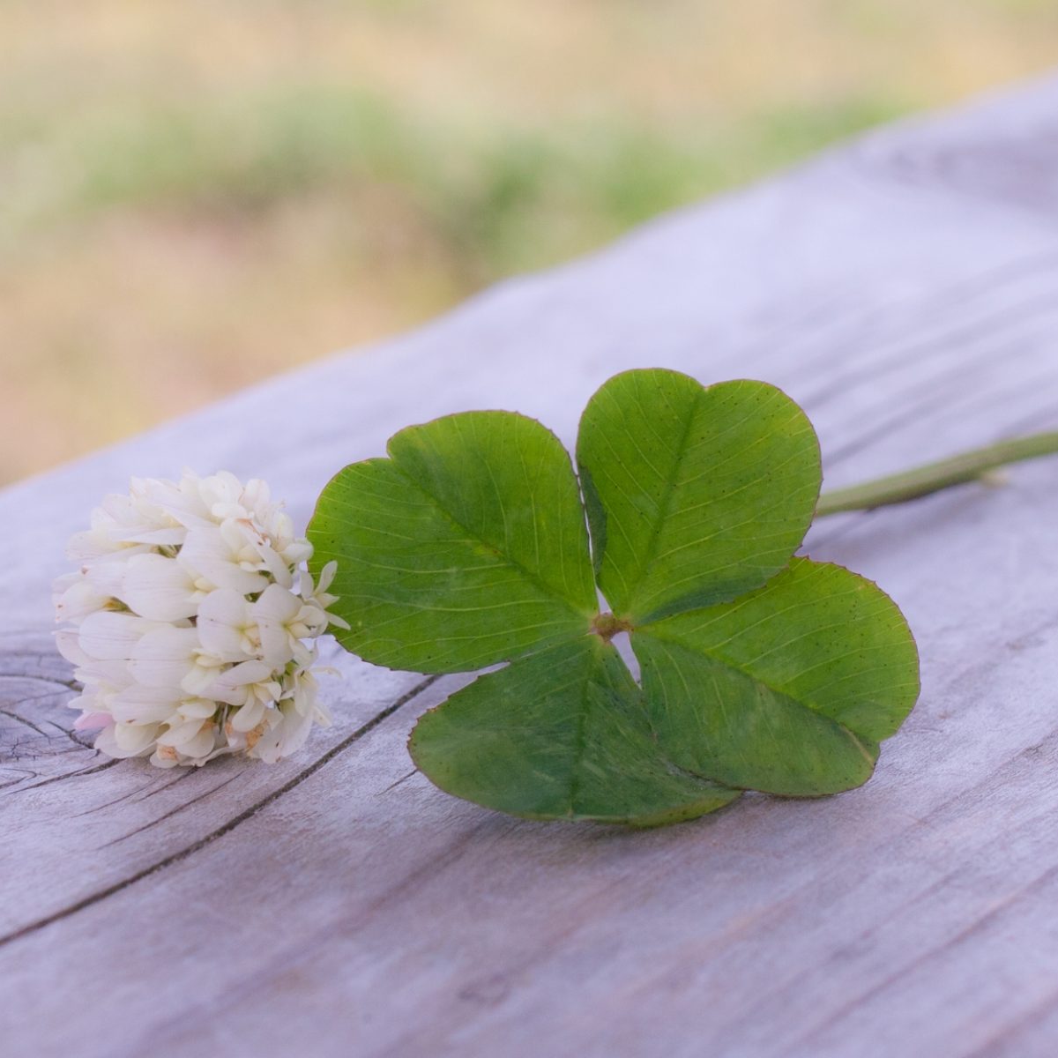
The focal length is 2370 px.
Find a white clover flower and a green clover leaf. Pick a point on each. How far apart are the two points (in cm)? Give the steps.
White clover flower: pixel (195, 624), depth ≈ 16.7 cm
Green clover leaf: pixel (662, 582), depth ≈ 17.4 cm
Gap across the image ≈ 3.4 cm
Depth gap = 17.4 − 16.7 = 0.7 cm
Distance = √(gap across the image² + depth gap²) = √(3.4² + 0.7²) = 3.5 cm
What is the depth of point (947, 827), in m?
0.164
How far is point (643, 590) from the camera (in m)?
0.174
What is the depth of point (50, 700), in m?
0.185
